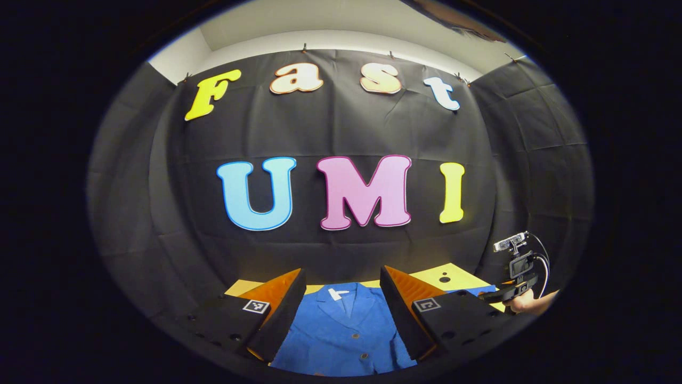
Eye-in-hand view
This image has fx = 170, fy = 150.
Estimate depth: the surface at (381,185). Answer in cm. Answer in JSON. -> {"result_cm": 64.6}
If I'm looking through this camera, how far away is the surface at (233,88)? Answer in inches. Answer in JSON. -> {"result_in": 20.9}
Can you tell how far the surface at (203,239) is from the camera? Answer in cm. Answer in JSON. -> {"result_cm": 63.3}
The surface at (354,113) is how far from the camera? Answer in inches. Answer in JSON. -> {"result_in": 24.3}
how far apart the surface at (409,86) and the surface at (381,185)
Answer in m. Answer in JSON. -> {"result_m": 0.579}
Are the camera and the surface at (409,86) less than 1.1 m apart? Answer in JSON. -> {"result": true}
